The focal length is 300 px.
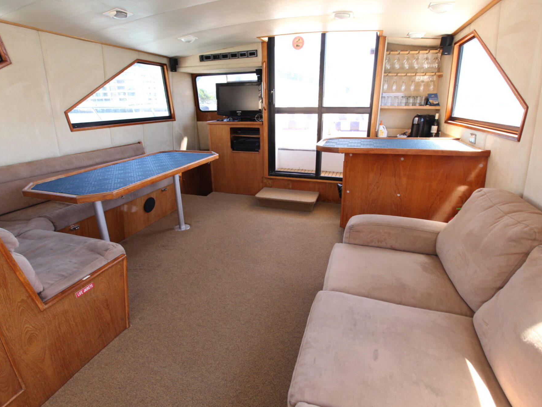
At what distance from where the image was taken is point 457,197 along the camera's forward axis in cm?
266

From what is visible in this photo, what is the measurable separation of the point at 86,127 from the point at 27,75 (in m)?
0.79

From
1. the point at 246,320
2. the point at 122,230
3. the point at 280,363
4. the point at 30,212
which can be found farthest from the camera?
the point at 122,230

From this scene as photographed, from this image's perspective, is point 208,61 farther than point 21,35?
Yes

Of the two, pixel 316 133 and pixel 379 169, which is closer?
pixel 379 169

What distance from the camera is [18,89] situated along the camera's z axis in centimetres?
291

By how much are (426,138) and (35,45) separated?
4.22 metres

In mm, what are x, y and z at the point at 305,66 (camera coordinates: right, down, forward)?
(471, -1902, 4119)

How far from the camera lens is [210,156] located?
11.6 ft

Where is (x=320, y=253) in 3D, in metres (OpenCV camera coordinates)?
(0.49, 0.49, 2.92)

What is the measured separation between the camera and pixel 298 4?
2681 mm

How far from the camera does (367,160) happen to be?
9.44 feet

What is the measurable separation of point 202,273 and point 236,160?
241 centimetres

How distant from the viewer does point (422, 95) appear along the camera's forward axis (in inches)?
149

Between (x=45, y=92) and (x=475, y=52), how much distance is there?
175 inches

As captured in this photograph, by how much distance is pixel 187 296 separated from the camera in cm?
229

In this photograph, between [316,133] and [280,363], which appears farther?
[316,133]

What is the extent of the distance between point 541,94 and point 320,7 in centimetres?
193

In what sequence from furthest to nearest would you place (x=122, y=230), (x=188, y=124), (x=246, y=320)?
1. (x=188, y=124)
2. (x=122, y=230)
3. (x=246, y=320)

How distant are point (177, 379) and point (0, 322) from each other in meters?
0.86

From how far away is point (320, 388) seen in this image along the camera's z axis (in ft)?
3.29

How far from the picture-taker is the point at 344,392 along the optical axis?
99 cm

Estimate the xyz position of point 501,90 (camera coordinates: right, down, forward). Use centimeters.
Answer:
(184, -90, 240)
